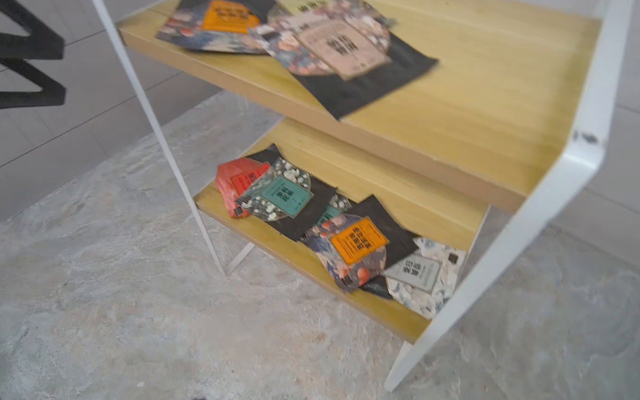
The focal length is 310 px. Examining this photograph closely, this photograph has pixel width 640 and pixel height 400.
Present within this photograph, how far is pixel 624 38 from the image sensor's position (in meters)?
0.16

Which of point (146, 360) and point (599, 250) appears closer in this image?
point (146, 360)

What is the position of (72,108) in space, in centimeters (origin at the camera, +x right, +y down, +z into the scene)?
(-49.3, -16.6, 66.0)

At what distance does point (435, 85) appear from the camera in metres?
0.18

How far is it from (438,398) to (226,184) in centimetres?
36.1

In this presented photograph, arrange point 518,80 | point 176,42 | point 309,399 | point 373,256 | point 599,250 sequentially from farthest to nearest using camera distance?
point 599,250, point 309,399, point 373,256, point 176,42, point 518,80

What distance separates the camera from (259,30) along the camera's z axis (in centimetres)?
21.1

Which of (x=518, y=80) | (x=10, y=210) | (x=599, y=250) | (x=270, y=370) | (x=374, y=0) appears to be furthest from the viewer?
(x=10, y=210)

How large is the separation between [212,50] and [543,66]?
20.2cm

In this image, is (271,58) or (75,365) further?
(75,365)

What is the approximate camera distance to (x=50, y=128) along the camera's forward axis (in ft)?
2.11

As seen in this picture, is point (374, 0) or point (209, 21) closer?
point (209, 21)

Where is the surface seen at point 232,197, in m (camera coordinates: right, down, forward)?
(-0.102, 0.000, 0.369)

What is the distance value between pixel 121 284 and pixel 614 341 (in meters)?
0.73

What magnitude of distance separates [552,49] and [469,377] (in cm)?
35.6

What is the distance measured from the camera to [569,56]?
19.9 cm

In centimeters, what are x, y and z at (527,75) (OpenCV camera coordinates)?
(11.9, -6.5, 18.5)

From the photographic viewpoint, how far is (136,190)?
0.62 meters

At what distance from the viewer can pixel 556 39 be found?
21.3 centimetres

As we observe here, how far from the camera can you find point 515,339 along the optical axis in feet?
1.36

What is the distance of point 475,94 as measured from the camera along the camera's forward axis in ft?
0.57

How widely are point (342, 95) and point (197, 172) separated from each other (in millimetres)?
534

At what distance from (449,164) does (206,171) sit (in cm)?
58.3
